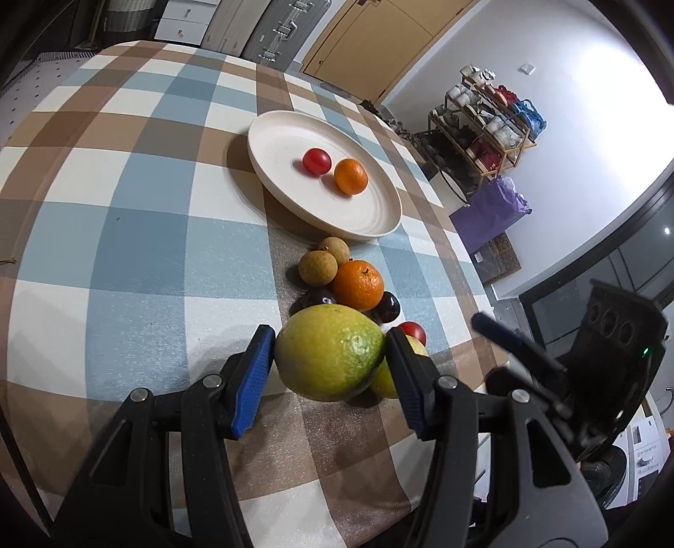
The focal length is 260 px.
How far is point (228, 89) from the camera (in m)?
0.347
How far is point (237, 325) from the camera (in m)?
0.184
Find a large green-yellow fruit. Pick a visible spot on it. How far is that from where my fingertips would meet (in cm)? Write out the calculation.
Where the fingertips would meet: at (329, 331), depth ≈ 13.1 cm
Large green-yellow fruit: at (330, 354), depth ≈ 9.9 cm
Ahead = object depth − fingertip depth = 9.9 − 13.1 = -3.2 cm
Right of the fingertips ≈ 0.1 cm
Down from the fingertips ≈ 0.1 cm
Distance = √(ahead² + right² + down²) = √((-3.2)² + 0.1² + 0.1²) = 3.2 cm
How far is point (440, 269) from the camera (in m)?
0.412
